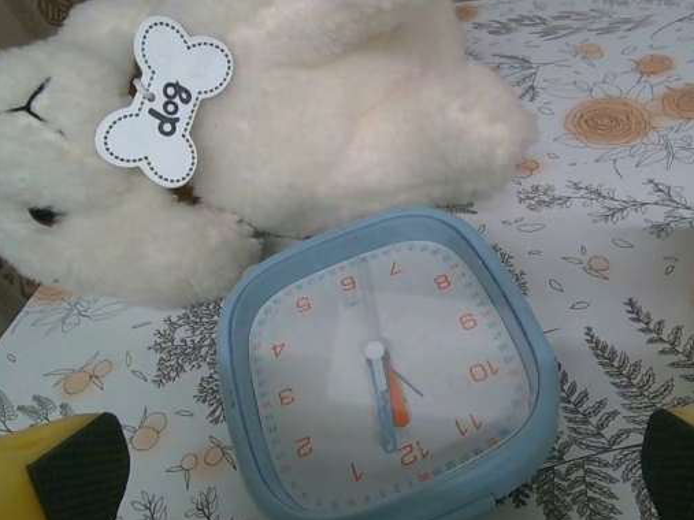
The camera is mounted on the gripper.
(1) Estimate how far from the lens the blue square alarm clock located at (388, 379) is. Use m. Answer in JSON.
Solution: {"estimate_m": 0.155}
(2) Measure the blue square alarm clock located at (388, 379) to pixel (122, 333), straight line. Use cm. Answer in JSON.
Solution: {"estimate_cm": 14.0}
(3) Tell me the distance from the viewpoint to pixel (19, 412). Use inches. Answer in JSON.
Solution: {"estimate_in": 8.8}
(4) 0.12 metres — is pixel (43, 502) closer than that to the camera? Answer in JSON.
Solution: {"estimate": true}
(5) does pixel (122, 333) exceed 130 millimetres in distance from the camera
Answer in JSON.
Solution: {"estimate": true}
